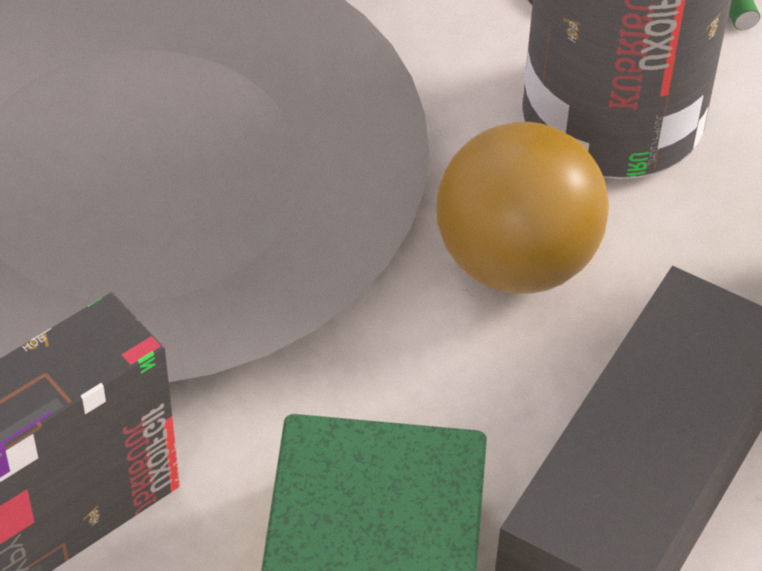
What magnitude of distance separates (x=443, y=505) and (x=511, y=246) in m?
0.097

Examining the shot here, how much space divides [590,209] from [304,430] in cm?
12.1

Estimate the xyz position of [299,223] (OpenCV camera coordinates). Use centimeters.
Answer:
(-2.8, -2.1, 70.0)

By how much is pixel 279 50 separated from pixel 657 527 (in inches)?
9.89

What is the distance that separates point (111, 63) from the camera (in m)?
0.747

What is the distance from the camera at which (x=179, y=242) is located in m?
0.696

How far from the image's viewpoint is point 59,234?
69.7 centimetres

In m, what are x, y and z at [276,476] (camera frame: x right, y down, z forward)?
(-0.031, 0.056, 0.602)

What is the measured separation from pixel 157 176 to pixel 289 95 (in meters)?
0.059

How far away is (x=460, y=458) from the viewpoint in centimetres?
60.6

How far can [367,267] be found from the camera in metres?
0.674

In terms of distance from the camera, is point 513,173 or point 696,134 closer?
point 513,173

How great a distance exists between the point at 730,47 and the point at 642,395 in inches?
7.92

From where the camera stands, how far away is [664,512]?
58.7cm

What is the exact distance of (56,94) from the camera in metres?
0.738

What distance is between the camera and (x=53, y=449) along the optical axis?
577 millimetres

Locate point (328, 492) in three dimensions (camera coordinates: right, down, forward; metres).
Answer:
(-0.015, 0.060, 0.598)

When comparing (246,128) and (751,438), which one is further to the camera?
(246,128)

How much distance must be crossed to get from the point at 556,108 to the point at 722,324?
11.3cm

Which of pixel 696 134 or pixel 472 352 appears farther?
pixel 696 134

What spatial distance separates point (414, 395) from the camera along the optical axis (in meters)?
0.664
